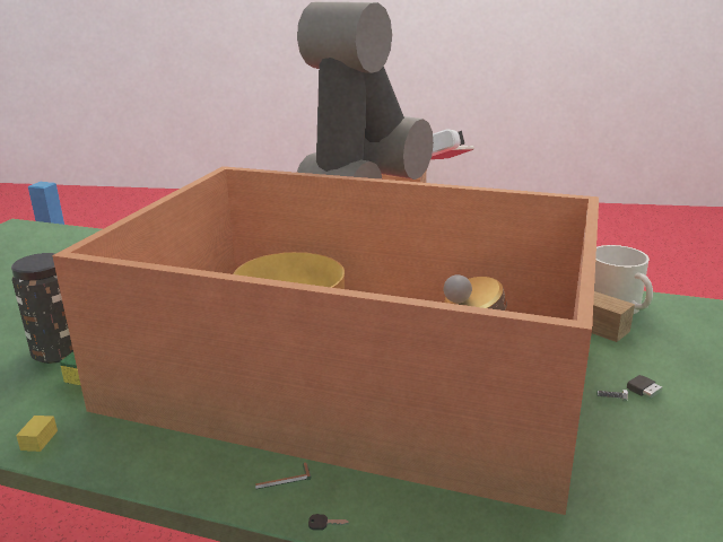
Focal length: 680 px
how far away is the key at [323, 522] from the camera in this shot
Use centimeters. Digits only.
69
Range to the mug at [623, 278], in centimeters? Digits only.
107
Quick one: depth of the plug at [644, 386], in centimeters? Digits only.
89
